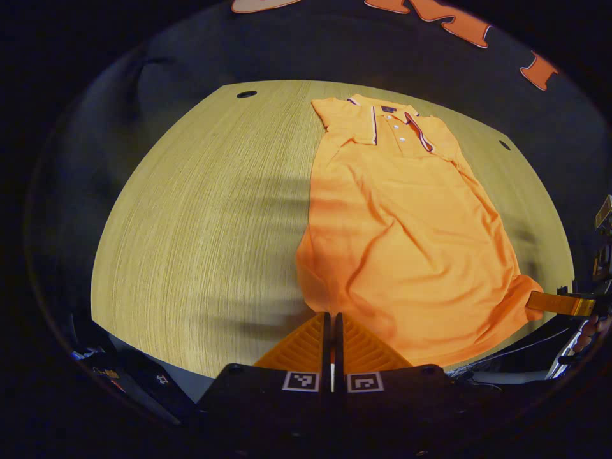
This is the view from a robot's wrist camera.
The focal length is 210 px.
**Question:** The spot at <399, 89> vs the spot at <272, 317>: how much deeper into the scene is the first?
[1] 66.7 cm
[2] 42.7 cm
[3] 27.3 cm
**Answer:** 3

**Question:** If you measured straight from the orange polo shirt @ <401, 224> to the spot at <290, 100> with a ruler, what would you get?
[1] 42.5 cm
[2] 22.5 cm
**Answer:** 1

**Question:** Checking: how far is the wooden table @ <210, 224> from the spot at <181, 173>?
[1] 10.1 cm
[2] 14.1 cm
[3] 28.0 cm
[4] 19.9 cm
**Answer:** 2

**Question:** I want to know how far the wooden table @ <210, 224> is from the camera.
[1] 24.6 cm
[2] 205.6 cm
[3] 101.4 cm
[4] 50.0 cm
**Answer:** 1

